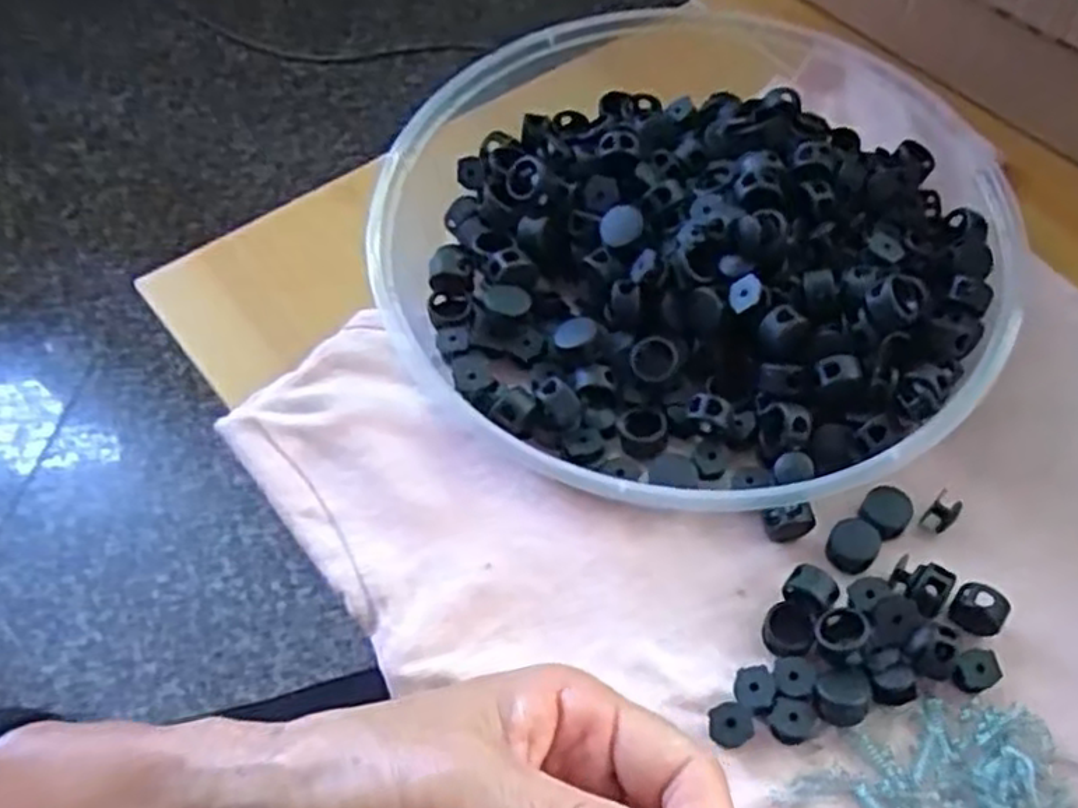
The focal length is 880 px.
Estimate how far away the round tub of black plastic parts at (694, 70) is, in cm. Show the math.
Opposite edges: (363, 259), (1025, 259)
True size ≈ 25.4 cm
Size in pixels = 1025 − 363 = 662 px
Distance from the camera = focal length × true size ÷ size in pixels = 880 × 25.4 ÷ 662 = 33.8 cm
